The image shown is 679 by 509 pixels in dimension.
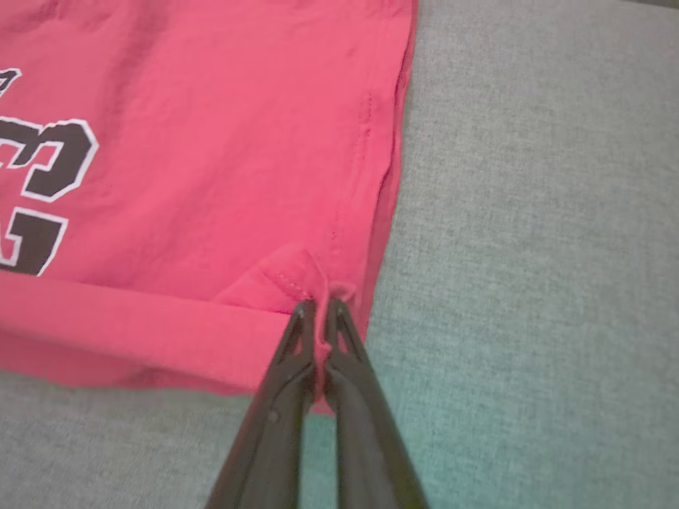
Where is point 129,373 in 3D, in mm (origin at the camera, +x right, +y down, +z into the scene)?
(-83, 47, 128)

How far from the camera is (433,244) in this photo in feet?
0.493

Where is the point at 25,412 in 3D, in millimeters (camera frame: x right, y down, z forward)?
(-131, 66, 129)

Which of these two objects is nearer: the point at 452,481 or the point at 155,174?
the point at 452,481

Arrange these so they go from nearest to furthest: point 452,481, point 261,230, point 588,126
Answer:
point 452,481
point 261,230
point 588,126

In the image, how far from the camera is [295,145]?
0.167 m

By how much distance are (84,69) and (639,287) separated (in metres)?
0.291

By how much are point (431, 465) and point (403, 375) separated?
0.109 ft

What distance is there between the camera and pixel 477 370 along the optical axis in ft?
0.438

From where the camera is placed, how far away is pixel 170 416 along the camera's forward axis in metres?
0.128

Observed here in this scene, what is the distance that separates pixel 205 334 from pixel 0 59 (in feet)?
0.752

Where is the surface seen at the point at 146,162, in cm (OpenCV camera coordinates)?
(-9.3, -4.4, 16.5)

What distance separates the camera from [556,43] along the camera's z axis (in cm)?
19.9

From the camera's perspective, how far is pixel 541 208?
0.157m

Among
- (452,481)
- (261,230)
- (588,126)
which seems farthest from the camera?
(588,126)

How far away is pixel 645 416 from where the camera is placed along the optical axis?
0.422 feet

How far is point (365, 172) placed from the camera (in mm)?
156

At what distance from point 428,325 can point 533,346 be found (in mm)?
41

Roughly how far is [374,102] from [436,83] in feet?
0.118

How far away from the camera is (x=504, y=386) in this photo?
13.2 cm

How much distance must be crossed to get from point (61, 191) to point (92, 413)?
0.103m

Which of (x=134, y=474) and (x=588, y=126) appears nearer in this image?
(x=134, y=474)

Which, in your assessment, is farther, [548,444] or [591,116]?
[591,116]
